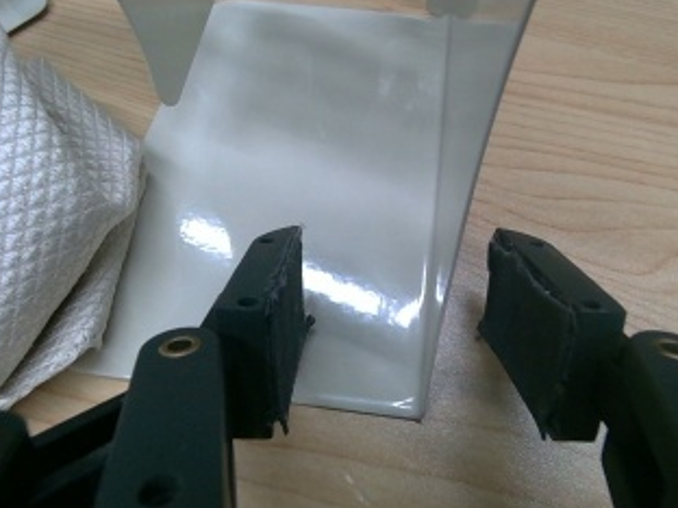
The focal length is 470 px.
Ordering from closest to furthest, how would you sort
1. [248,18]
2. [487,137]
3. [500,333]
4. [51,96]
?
[500,333], [51,96], [487,137], [248,18]

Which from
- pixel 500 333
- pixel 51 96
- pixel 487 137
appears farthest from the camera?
pixel 487 137

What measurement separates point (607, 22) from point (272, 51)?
0.117 meters

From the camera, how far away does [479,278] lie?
114 millimetres

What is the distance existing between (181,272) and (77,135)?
40mm

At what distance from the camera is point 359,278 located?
4.55 inches

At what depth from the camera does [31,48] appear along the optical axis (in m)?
0.168

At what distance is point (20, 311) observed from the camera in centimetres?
9.4

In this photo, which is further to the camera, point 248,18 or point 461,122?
point 248,18

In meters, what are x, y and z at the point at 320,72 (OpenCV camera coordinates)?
(-0.006, -0.058, 0.152)

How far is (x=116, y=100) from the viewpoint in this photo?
152 millimetres

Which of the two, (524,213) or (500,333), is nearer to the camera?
(500,333)

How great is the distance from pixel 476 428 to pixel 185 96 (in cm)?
12.7

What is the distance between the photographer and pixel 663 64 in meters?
0.149

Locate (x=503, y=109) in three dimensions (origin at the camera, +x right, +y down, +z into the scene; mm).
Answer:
(50, -44, 142)

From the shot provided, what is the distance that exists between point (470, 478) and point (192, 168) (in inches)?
4.16

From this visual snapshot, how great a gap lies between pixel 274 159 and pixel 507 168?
0.066 meters

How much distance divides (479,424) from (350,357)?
3.1 centimetres

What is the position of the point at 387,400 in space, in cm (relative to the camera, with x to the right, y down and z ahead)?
(1.1, 3.1, 10.1)

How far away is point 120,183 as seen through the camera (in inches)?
4.51

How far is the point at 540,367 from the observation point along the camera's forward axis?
72 millimetres

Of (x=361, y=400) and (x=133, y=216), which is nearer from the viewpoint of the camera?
(x=361, y=400)

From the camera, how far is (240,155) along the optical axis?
136 millimetres
